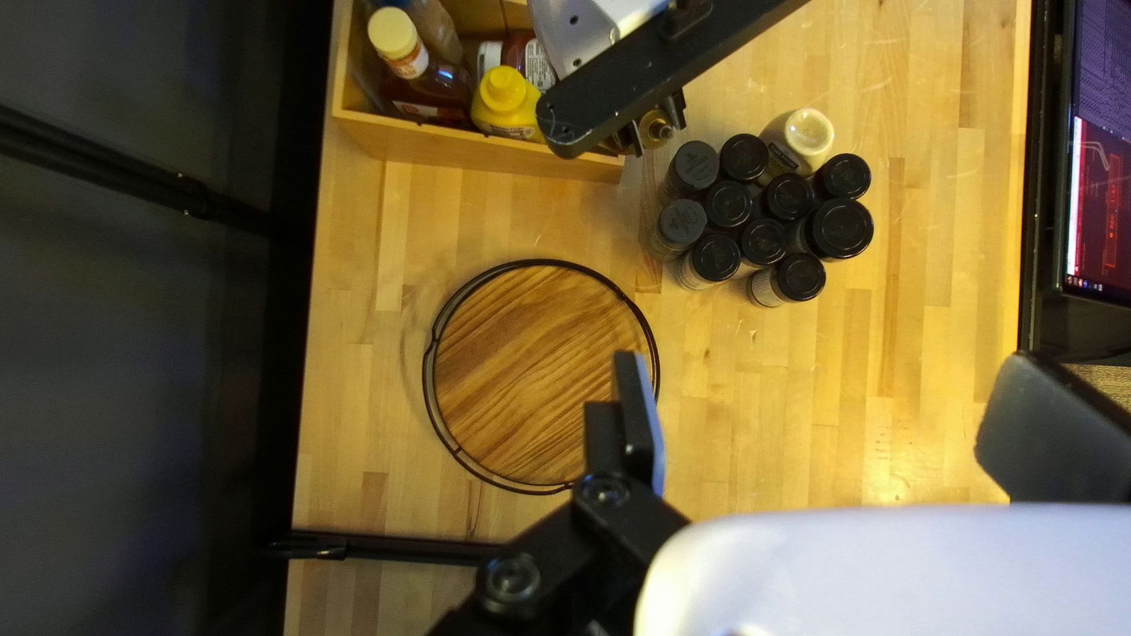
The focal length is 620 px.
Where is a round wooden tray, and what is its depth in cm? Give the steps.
Pixel: (532, 327)
Opposite edges: (451, 453), (612, 283)
Span in the image = √((612 - 451)² + (453 - 283)²) = 234 px
Actual span ≈ 24.5 cm
Depth = focal length · actual span / span in the image = 620 · 24.5 / 234 = 64.9 cm
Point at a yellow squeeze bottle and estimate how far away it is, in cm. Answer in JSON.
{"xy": [504, 102], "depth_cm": 53.5}
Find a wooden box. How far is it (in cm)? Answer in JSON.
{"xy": [398, 140], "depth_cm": 60.7}
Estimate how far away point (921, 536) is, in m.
0.077
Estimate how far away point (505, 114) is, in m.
0.547
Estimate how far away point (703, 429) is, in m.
0.667
